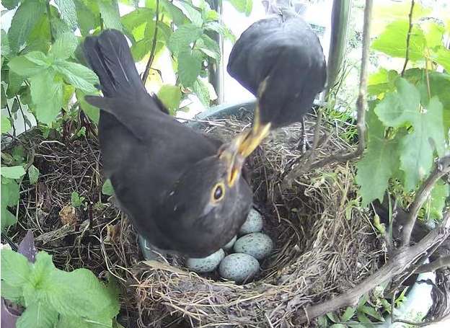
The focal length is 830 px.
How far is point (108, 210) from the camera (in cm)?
69.4
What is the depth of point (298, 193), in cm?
64.7
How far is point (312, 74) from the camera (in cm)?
46.0
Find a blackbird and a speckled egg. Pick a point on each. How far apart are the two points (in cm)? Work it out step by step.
Blackbird: pixel (164, 161), depth ≈ 53.4 cm
Speckled egg: pixel (239, 267), depth ≈ 61.9 cm
Difference across the image ≈ 9.3 cm
Depth difference = 61.9 − 53.4 = 8.5 cm
Distance = √(difference across the image² + depth difference²) = √(9.3² + 8.5²) = 12.6 cm
